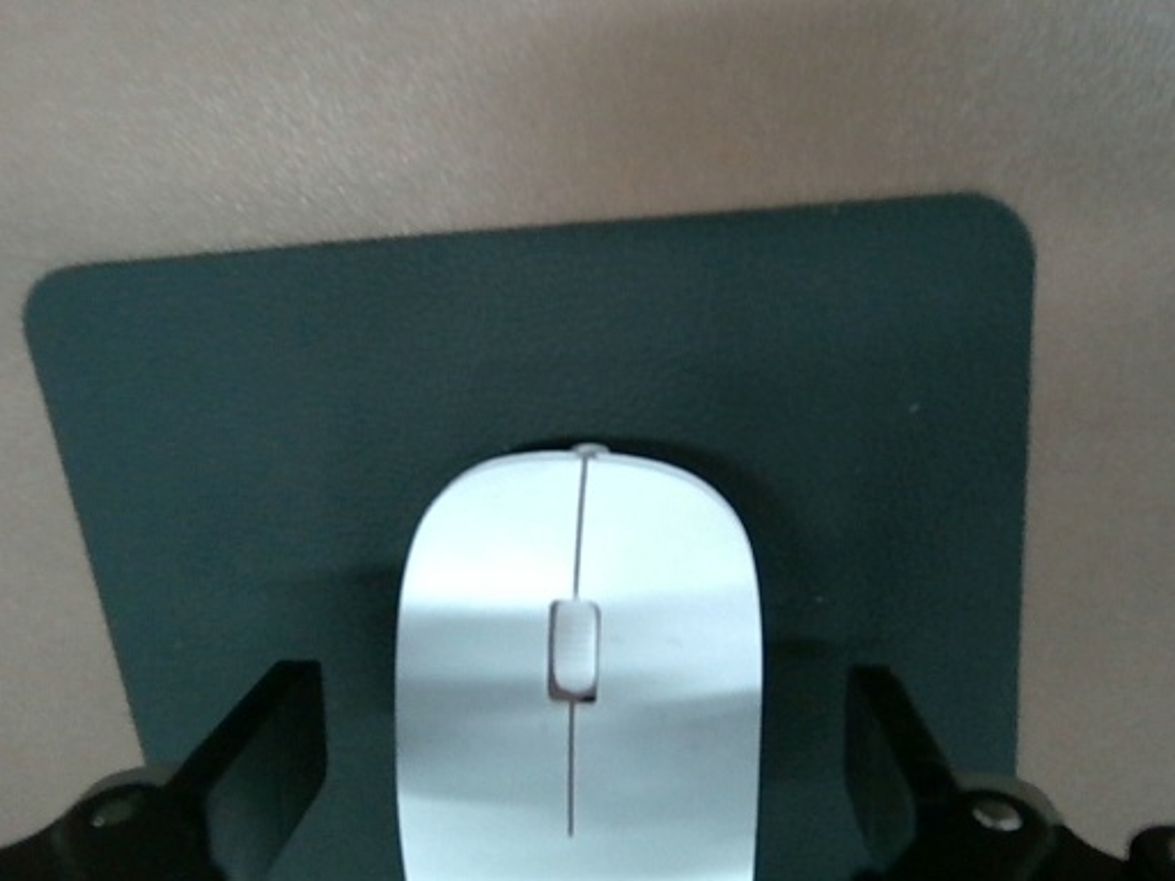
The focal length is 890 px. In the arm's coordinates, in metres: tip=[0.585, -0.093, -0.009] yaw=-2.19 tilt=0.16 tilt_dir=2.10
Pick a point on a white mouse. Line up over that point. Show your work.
White mouse: at (579, 682)
Spot straight below the gripper: (584, 715)
Offset right in the picture ≈ 0.003 m
Offset up in the picture ≈ 0.025 m
Picture right, in the arm's axes = (cos(yaw), sin(yaw)) = (cos(-2.19), sin(-2.19)) = (-0.580, -0.814)
Picture up, in the arm's axes = (-sin(yaw), cos(yaw)) = (0.814, -0.580)
Move = offset right · picture right + offset up · picture up = 0.003 · (-0.580, -0.814) + 0.025 · (0.814, -0.580) = (0.019, -0.017) m
Goal = tip + move = (0.585, -0.093) + (0.019, -0.017) = (0.604, -0.110) m
Length of the move = √(0.019² + (-0.017)²) = 0.025 m
Lined up before moving (within 0.02 m)? 0.025 ≥ 0.02, so no
